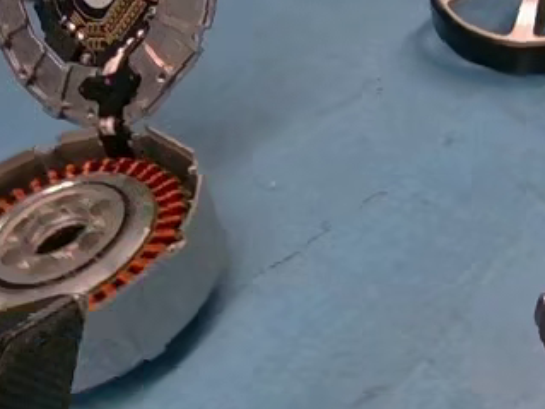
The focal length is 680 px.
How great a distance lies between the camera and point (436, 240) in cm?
20.6

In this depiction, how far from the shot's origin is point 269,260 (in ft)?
0.687

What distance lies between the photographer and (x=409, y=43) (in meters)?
0.303

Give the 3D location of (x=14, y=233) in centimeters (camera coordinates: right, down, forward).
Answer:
(-7.7, 0.9, 20.1)

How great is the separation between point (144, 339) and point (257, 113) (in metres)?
0.126

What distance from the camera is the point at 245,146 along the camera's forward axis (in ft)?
0.855

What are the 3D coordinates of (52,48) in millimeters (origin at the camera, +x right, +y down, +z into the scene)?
(-72, -50, 223)

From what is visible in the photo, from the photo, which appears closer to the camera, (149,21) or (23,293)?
(23,293)

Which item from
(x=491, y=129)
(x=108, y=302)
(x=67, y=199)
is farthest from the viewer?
(x=491, y=129)

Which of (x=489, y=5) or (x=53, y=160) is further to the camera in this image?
(x=489, y=5)

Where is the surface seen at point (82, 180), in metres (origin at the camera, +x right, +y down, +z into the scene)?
(-0.061, -0.007, 0.216)

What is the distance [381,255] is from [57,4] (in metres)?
0.129

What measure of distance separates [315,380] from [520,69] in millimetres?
158

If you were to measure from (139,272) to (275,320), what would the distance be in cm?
4.2

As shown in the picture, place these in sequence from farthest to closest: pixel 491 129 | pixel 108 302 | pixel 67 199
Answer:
pixel 491 129
pixel 67 199
pixel 108 302

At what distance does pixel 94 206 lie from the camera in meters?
0.204

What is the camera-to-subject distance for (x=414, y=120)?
257 mm

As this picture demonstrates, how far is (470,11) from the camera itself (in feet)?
0.972

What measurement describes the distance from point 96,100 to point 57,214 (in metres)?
0.042

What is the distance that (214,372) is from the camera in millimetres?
180

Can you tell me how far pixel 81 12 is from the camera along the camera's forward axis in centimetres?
21.8

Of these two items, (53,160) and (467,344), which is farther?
(53,160)

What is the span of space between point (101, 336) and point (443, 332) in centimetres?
9.0
